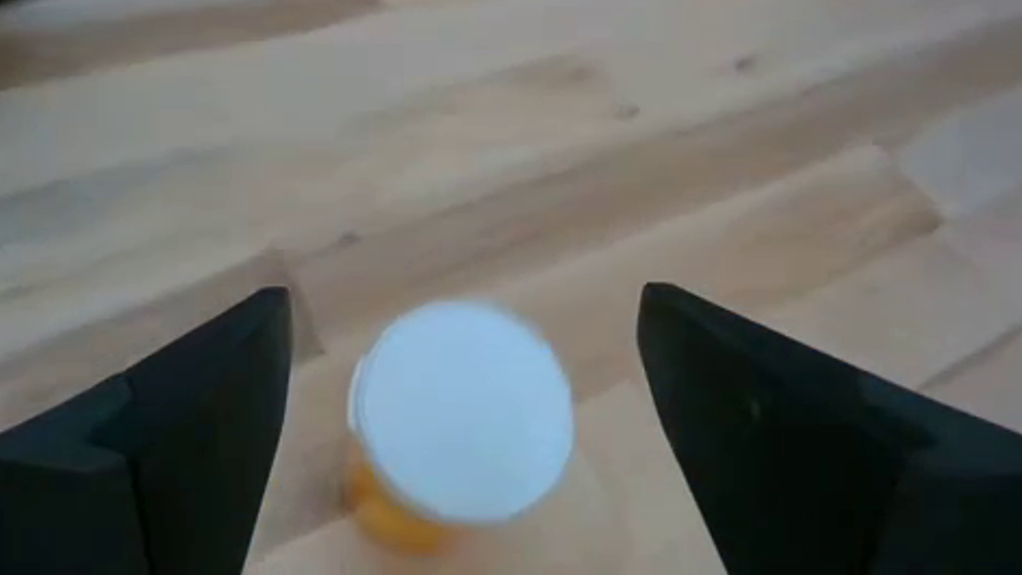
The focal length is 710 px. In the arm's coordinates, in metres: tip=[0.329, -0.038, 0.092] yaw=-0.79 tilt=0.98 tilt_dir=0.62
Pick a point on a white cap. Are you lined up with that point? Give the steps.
White cap: at (458, 409)
Spot straight below the gripper: (414, 402)
Offset right in the picture ≈ 0.009 m
Offset up in the picture ≈ -0.001 m
Picture right, in the arm's axes = (cos(yaw), sin(yaw)) = (cos(-0.79), sin(-0.79)) = (0.704, -0.710)
Picture up, in the arm's axes = (-sin(yaw), cos(yaw)) = (0.710, 0.704)
Move = offset right × picture right + offset up × picture up = 0.009 × (0.704, -0.710) + (-0.001) × (0.710, 0.704) = (0.006, -0.007) m
Target = tip + move = (0.329, -0.038) + (0.006, -0.007) = (0.335, -0.045) m
Distance to move = √(0.006² + (-0.007)²) = 0.009 m
Lined up (within 0.02 m)? 0.009 < 0.02, so yes
